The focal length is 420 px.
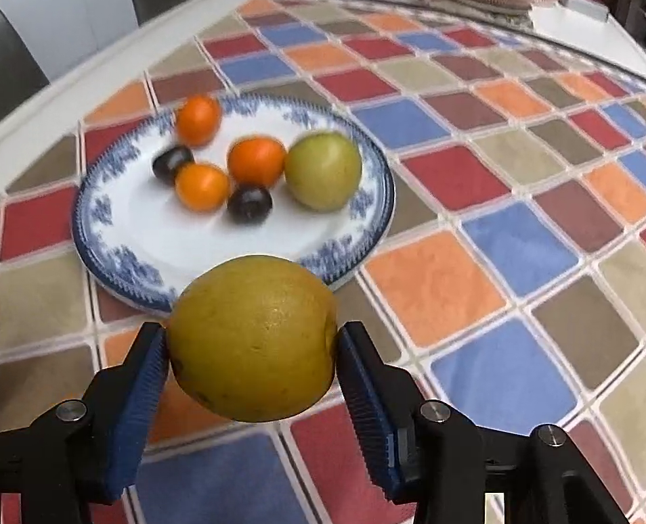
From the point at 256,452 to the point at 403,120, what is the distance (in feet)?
0.940

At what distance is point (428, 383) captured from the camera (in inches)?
7.95

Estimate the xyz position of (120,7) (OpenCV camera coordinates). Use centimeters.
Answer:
(-56.6, -73.7, 94.1)

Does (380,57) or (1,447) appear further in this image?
(380,57)

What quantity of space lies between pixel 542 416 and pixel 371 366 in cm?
14.8

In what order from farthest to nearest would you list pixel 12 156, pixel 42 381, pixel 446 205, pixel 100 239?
pixel 12 156
pixel 446 205
pixel 100 239
pixel 42 381

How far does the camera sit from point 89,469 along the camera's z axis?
0.063 m

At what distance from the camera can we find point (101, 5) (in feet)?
2.868

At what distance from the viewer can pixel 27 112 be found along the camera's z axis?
1.167 ft

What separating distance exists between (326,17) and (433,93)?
0.802 feet

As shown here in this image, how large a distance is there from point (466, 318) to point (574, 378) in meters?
0.077

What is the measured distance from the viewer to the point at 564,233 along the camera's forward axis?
270 millimetres

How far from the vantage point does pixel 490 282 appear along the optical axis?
242 mm

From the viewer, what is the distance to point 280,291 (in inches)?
4.59

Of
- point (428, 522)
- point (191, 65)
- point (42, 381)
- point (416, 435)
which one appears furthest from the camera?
point (191, 65)

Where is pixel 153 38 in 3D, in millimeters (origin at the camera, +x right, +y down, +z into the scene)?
(-221, -301, 471)

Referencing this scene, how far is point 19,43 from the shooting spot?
574mm

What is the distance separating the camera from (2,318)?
0.669 ft

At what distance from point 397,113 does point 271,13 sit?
31.7 centimetres

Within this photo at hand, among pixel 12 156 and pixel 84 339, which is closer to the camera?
pixel 84 339

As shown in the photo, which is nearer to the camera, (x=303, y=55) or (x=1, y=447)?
(x=1, y=447)

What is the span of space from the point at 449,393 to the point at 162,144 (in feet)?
0.887

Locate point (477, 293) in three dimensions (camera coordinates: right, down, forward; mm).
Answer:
(92, 20, 237)
